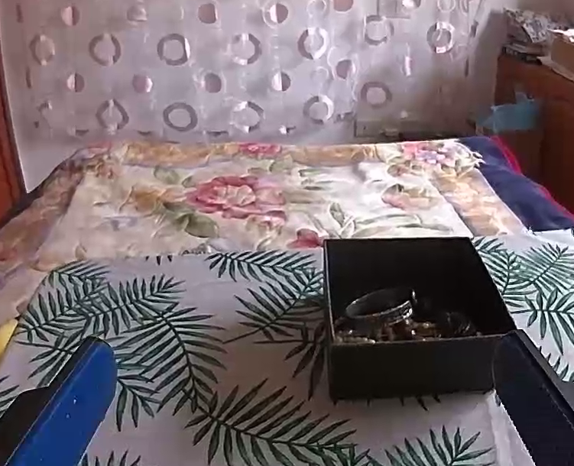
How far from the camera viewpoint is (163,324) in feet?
1.253

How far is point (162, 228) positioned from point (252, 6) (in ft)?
4.247

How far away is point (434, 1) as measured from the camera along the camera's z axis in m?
1.922

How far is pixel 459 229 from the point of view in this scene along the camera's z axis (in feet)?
3.428

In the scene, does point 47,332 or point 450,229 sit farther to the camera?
point 450,229

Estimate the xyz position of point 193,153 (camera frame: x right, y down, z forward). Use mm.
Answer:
(-300, -254, 1475)

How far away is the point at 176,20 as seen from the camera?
1.895 m

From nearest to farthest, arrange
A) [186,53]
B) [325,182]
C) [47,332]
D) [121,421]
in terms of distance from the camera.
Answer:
[121,421] → [47,332] → [325,182] → [186,53]

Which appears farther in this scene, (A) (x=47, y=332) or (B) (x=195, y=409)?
(A) (x=47, y=332)

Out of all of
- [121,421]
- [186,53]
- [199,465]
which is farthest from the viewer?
[186,53]

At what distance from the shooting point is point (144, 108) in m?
2.073

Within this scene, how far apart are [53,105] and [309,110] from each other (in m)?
1.247

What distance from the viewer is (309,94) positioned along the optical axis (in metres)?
2.127

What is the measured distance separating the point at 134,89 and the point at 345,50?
3.258 ft

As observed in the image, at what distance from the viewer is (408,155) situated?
1455 mm

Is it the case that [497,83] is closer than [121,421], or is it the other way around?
[121,421]

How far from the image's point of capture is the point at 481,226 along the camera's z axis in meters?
1.058

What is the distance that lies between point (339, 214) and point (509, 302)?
754mm

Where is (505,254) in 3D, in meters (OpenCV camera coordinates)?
(0.229, 0.025, 0.458)

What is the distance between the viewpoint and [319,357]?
349mm

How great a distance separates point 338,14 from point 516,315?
6.231 ft

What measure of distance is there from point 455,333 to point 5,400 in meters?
0.350

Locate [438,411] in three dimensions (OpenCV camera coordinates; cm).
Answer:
(10.3, 12.4, 29.6)
